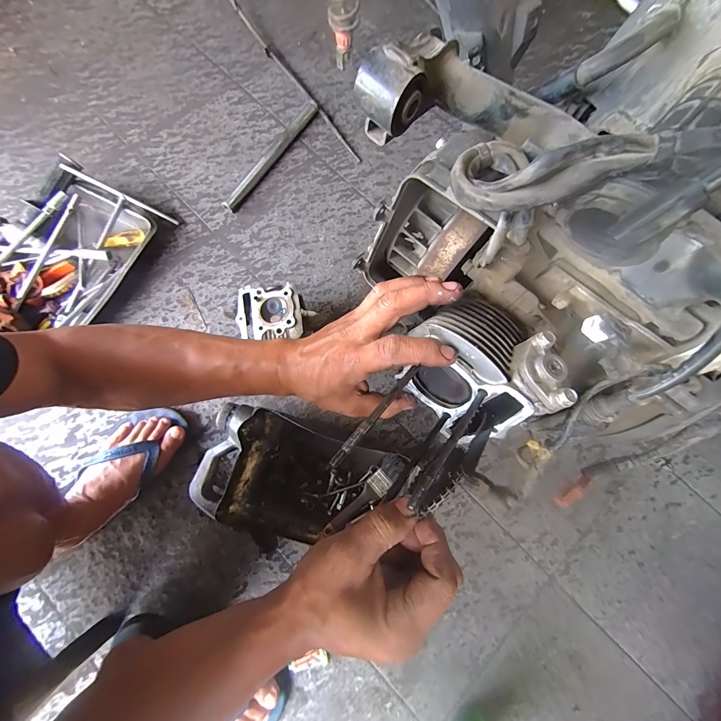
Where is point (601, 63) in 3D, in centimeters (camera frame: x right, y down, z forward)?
(15.2, -18.7, 19.7)

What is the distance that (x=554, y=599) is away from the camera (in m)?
0.514

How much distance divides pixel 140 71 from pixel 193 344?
88.6 centimetres

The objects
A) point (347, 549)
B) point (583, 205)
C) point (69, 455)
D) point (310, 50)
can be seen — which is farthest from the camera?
point (310, 50)

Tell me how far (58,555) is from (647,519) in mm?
992

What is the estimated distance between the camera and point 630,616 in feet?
1.690

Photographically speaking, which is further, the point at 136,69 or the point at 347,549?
the point at 136,69

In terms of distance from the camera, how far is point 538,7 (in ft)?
1.726

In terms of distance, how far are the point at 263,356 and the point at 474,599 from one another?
532mm

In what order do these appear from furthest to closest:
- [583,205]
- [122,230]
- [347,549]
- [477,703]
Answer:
[122,230], [477,703], [347,549], [583,205]

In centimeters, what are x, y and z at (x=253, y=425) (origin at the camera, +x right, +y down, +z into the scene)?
(-18.6, 11.3, 54.5)

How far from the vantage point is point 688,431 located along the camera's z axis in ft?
0.942

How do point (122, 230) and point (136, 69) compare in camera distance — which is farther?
point (136, 69)

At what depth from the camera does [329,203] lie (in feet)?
2.254

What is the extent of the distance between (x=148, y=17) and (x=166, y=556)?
1.234m

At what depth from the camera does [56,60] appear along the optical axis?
735 mm

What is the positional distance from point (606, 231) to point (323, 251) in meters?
0.544

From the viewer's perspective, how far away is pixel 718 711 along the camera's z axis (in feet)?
1.589

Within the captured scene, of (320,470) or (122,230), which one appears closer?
(320,470)

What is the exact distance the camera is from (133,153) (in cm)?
69.4

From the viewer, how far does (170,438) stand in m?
0.529

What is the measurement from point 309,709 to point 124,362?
1.872 feet

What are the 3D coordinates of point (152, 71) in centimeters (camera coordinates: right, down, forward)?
(-49.5, -68.6, 74.7)
